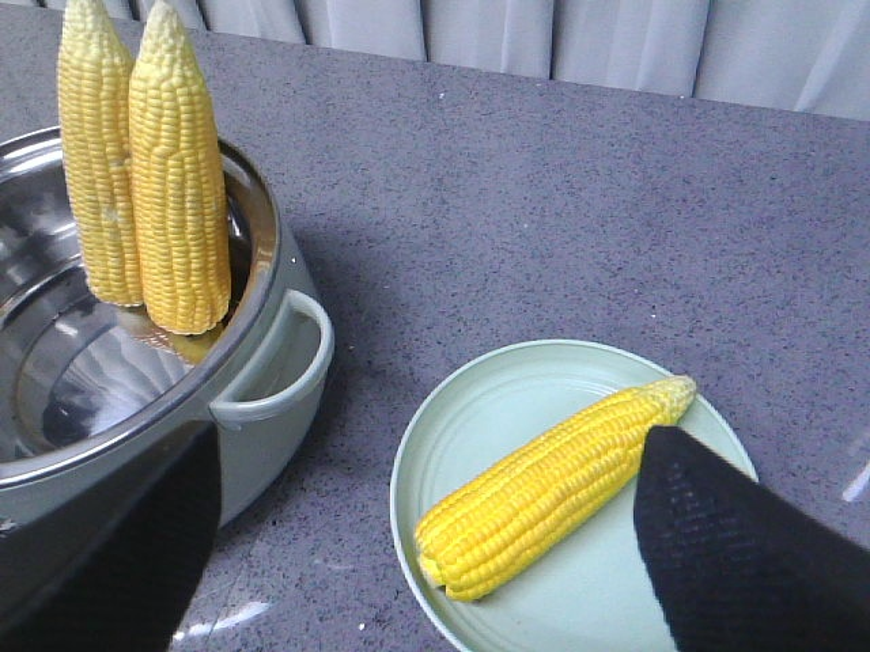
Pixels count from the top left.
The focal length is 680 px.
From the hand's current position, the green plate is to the right.
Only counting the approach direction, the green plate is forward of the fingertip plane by 17.1cm.
